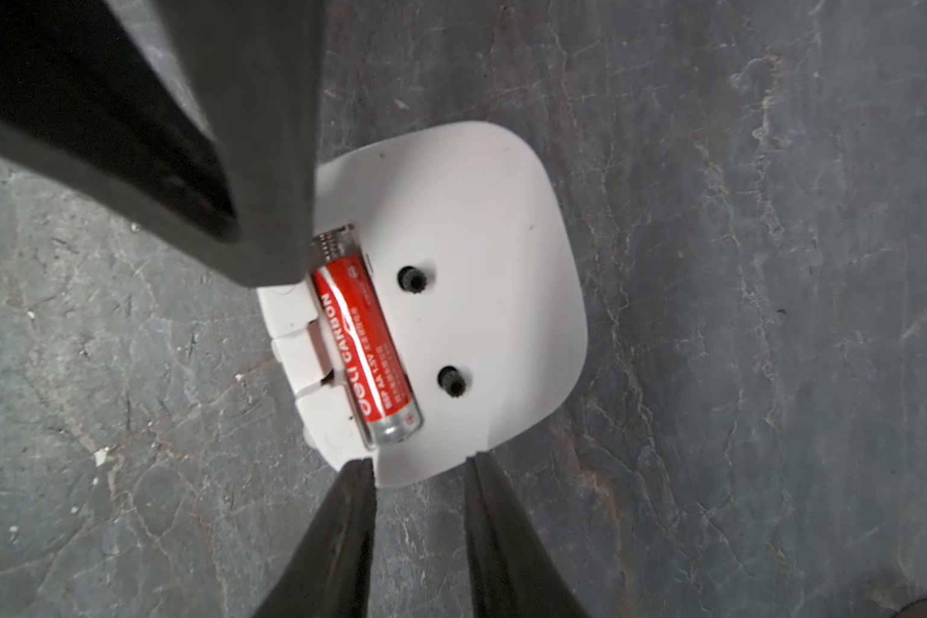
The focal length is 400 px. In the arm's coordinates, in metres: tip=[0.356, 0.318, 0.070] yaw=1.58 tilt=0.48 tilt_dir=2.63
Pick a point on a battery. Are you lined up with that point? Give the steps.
Battery: pixel (375, 375)
Where the gripper would land: (401, 439)
Gap right in the image ≈ -0.008 m
Gap up in the image ≈ 0.018 m
Image right, in the arm's axes = (cos(yaw), sin(yaw)) = (cos(1.58), sin(1.58)) = (-0.009, 1.000)
Image up, in the arm's axes = (-sin(yaw), cos(yaw)) = (-1.000, -0.009)
Move = gap right × image right + gap up × image up = -0.008 × (-0.009, 1.000) + 0.018 × (-1.000, -0.009) = (-0.018, -0.008) m
Target = tip + move = (0.356, 0.318) + (-0.018, -0.008) = (0.338, 0.310) m
Length of the move = √((-0.018)² + (-0.008)²) = 0.01970 m
Lined up (within 0.02 m)? 0.01970 < 0.02, so yes
